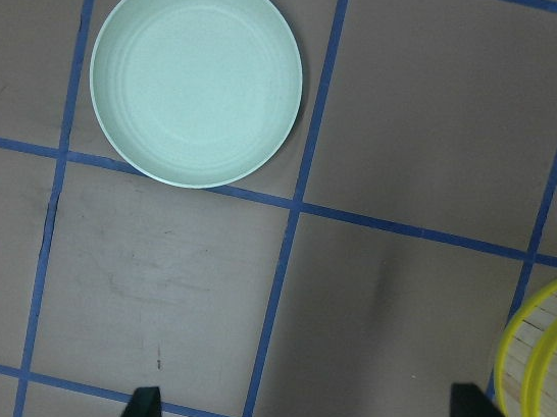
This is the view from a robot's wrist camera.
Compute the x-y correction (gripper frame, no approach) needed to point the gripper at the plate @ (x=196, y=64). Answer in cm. Left by 8.1 cm, up by 18.4 cm
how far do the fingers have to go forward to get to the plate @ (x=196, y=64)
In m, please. Approx. 0.323 m
